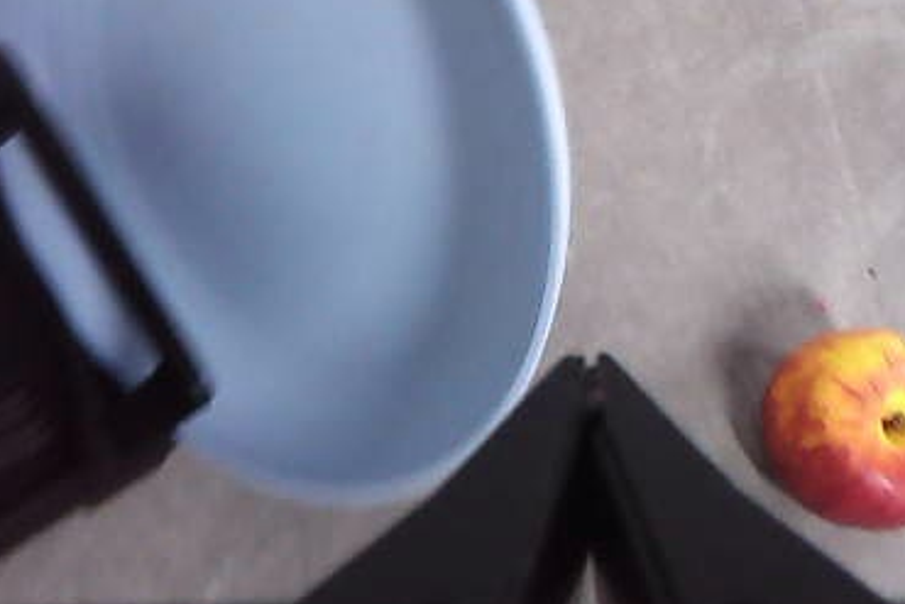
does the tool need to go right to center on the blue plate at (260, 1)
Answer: no
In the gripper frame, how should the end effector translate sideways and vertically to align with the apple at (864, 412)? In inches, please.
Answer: right by 3.9 in, down by 6.0 in
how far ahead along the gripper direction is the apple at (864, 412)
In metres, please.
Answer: approximately 0.241 m
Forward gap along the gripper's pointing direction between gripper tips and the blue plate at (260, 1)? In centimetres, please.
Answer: approximately 19.0 cm
